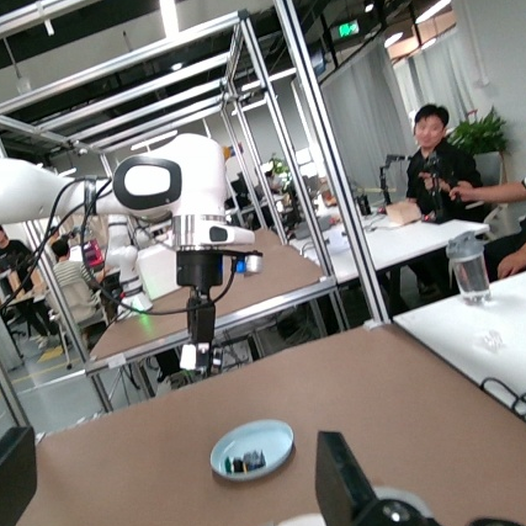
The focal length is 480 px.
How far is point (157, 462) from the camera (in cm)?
112.9
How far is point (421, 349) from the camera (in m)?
1.21
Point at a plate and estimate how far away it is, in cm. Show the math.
Pixel: (270, 436)
Endpoints: (211, 464), (292, 437)
Size in the image = sqrt((292 - 211)^2 + (464 - 437)^2) = 85 px
Actual size: about 18.3 cm
Distance from the camera = focal length * actual size / size in the image = 480 * 18.3 / 85 = 103.3 cm
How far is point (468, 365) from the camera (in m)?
1.06
